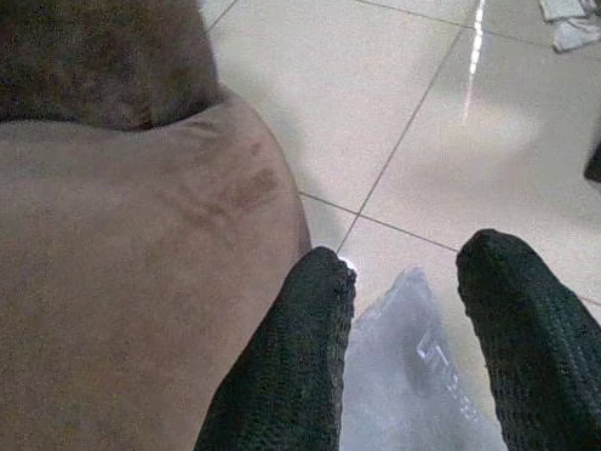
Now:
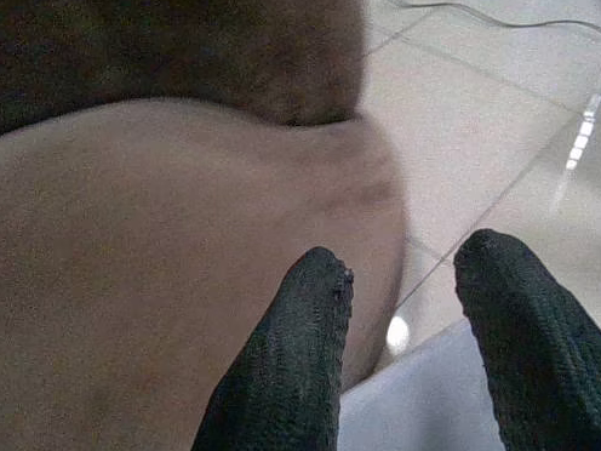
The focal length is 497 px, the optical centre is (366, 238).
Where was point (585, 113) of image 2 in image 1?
[471, 25]
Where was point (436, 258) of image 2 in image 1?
[352, 213]
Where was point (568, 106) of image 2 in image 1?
[453, 20]
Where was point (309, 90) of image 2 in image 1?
[151, 87]
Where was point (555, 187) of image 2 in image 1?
[455, 112]
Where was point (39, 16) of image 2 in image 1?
out of view
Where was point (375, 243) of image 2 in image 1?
[266, 245]
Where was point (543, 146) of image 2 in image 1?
[434, 69]
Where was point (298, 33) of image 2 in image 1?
[114, 27]
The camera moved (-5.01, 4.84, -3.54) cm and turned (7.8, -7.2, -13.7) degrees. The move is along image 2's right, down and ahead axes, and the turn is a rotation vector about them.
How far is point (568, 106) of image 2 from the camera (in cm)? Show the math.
In image 1: (453, 20)
Lens distortion: small
With the camera's turn undone = (453, 20) rotated by (-7.8, 7.2, 13.7) degrees = (554, 123)
Disparity in y = 123 - 106 = 17 px
Pixels from centre = 123 - 238 = -115 px
Depth = (focal length * move down - pixels from centre * move ahead) / disparity = (497 * 4.84 - (-115) * (-3.54)) / 17 = (2405.48 - 407.1) / 17 = 1998.38 / 17 = 117.6 cm
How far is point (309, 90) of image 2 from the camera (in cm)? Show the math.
In image 1: (151, 87)
Lens distortion: small
With the camera's turn undone = (151, 87) rotated by (-7.8, 7.2, 13.7) degrees = (258, 127)
Disparity in x = 258 - 309 = -51 px
Pixels from centre = 258 - 366 = -108 px
Depth = (focal length * move right - pixels from centre * move ahead) / disparity = (497 * (-5.01) - (-108) * (-3.54)) / (-51) = (-2489.97 - 382.32) / (-51) = -2872.29 / (-51) = 56.3 cm
